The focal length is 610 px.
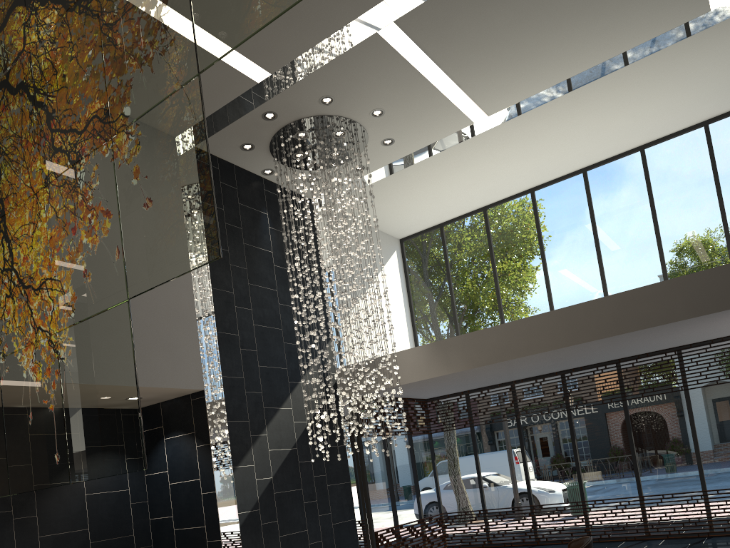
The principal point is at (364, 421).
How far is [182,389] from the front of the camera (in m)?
7.02

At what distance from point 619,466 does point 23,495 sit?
8204mm

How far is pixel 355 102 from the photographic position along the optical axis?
7.31m

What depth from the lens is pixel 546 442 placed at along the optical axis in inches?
403

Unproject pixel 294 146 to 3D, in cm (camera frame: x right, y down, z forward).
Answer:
(-92, -361, 807)

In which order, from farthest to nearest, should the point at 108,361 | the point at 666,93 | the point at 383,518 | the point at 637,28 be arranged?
the point at 383,518, the point at 666,93, the point at 637,28, the point at 108,361

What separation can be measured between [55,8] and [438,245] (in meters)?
9.58

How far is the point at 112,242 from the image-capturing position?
2082 millimetres

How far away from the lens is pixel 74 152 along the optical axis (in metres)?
2.21

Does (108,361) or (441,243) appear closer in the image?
(108,361)

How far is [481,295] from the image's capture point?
1089 centimetres

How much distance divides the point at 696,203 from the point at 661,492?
4281 millimetres

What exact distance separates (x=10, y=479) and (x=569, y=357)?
7.66 metres

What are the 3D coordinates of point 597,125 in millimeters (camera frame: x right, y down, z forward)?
(3242, -4140, 8588)

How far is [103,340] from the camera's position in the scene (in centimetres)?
212

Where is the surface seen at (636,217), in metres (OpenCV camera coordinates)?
(4.17, -3.13, 9.43)

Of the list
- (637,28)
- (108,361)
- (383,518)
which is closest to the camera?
(108,361)

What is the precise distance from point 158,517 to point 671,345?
24.6 feet

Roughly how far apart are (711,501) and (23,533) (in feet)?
29.2

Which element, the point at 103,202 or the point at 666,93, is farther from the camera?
the point at 666,93

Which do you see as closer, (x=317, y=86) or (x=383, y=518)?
(x=317, y=86)

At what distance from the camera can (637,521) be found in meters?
9.37

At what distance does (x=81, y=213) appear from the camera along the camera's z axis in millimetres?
2188
